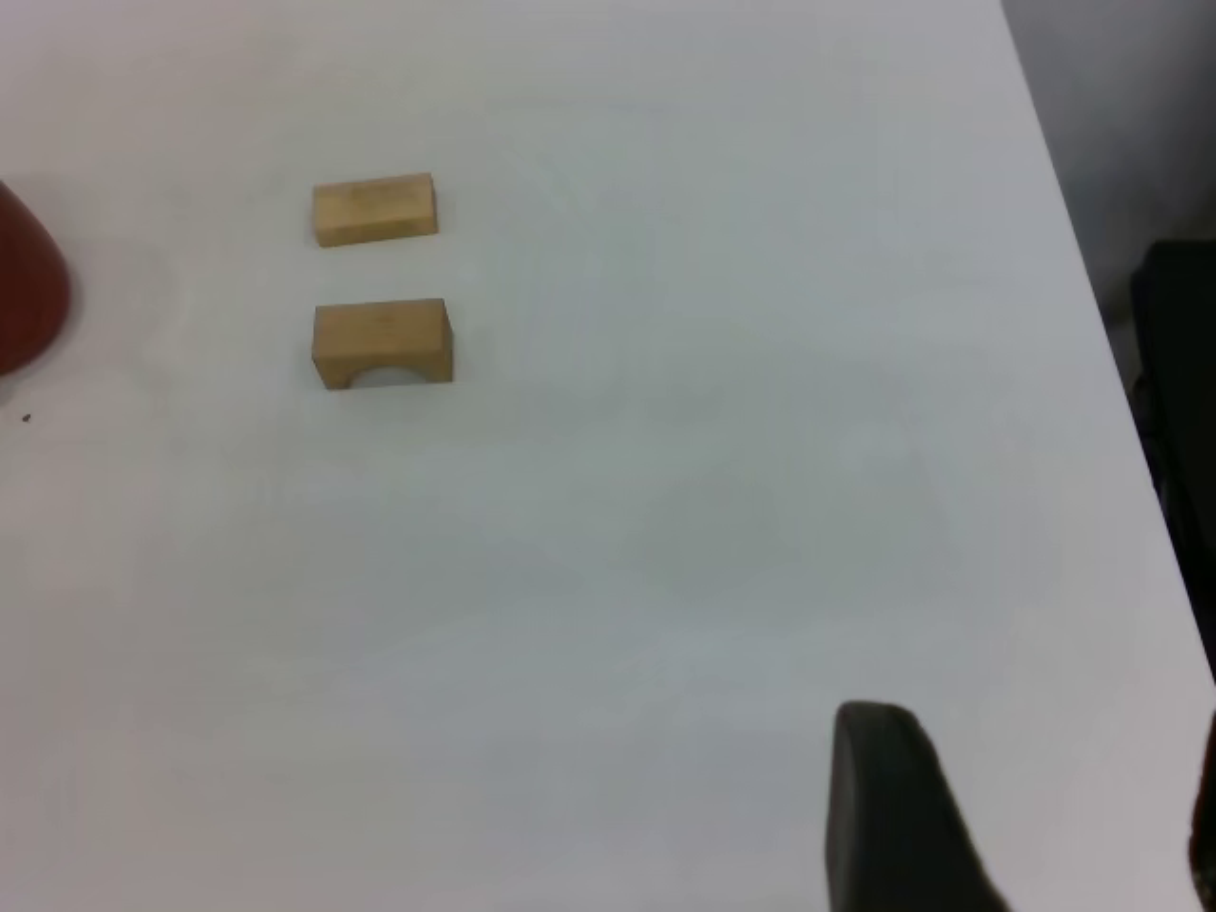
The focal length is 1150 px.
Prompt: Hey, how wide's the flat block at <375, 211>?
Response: Probably around 1.3in.

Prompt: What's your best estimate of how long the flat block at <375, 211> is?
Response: Best guess, 2.5in.

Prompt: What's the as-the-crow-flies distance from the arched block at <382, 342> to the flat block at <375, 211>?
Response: About 3.7in, straight-line.

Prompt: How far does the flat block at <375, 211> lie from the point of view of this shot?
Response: The flat block at <375, 211> sits about 23.3in away.

